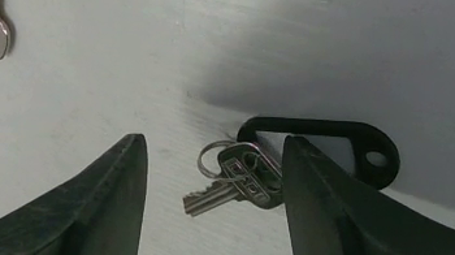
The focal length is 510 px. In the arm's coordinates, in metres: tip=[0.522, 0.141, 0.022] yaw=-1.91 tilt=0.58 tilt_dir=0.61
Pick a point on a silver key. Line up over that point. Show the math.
Silver key: at (250, 174)
Spot straight below the gripper: (233, 121)
Offset right in the picture ≈ 0.008 m
Offset up in the picture ≈ -0.015 m
Picture right, in the arm's axes = (cos(yaw), sin(yaw)) = (cos(-1.91), sin(-1.91)) = (-0.333, -0.943)
Picture up, in the arm's axes = (-sin(yaw), cos(yaw)) = (0.943, -0.333)
Move = offset right × picture right + offset up × picture up = 0.008 × (-0.333, -0.943) + (-0.015) × (0.943, -0.333) = (-0.017, -0.003) m
Goal = tip + move = (0.522, 0.141) + (-0.017, -0.003) = (0.505, 0.138) m
Length of the move = √((-0.017)² + (-0.003)²) = 0.017 m
Lined up before moving (within 0.02 m)? 0.017 < 0.02, so yes
